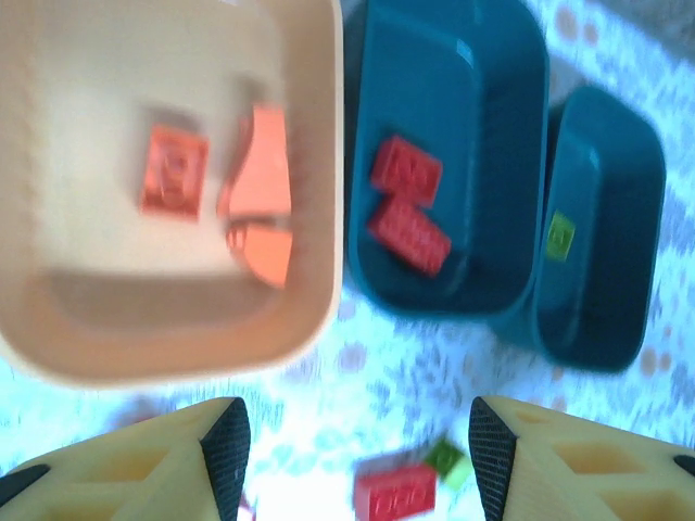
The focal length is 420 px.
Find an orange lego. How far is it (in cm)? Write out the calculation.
Position in the image: (177, 157)
Edge pixels: (168, 211), (181, 132)
Span in pixels = sqrt((181 - 168)^2 + (211 - 132)^2) = 80 px
Real span: about 4.5 cm
Depth = focal length * real span / span in pixels = 420 * 4.5 / 80 = 23.6 cm
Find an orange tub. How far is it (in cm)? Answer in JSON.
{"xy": [122, 297], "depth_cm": 24.3}
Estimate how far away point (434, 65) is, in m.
0.348
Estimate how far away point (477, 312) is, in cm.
30.3
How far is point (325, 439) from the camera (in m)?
0.311
